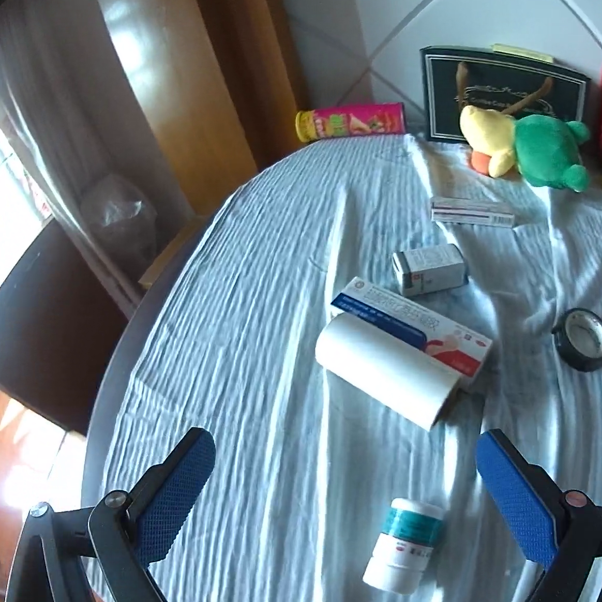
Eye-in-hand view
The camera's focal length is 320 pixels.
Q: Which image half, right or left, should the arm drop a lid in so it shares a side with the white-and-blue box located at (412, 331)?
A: right
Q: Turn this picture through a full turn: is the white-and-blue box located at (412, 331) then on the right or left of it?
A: right
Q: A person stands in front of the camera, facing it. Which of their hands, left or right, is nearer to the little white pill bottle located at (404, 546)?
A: left
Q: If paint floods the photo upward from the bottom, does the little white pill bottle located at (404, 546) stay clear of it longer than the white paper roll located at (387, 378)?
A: no
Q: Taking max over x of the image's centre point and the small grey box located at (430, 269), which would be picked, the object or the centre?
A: the object
